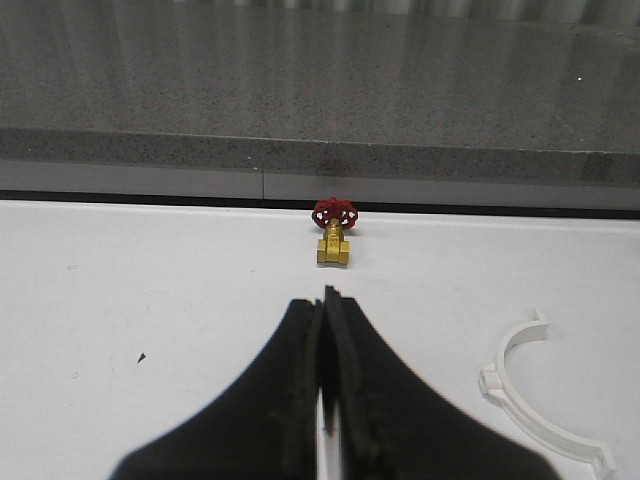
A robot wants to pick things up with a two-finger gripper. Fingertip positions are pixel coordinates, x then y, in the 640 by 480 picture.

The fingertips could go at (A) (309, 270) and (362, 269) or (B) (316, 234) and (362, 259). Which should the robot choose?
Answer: B

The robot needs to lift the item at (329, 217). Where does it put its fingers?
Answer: [[313, 237], [351, 237]]

